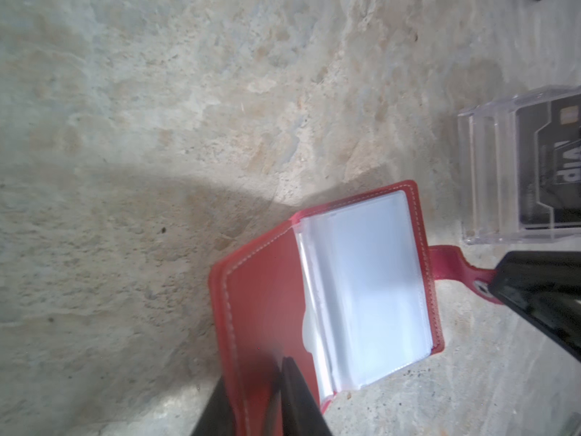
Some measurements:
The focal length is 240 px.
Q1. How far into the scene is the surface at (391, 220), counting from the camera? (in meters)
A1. About 0.150 m from the camera.

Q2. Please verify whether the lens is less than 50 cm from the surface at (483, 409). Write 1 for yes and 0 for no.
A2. 1

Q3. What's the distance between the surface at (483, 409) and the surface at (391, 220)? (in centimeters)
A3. Straight line: 22.7 cm.

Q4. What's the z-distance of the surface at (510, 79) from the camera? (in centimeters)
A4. Close to 27.8 cm.

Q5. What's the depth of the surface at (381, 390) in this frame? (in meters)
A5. 0.167 m or so.

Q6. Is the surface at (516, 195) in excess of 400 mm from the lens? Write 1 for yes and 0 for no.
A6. 0

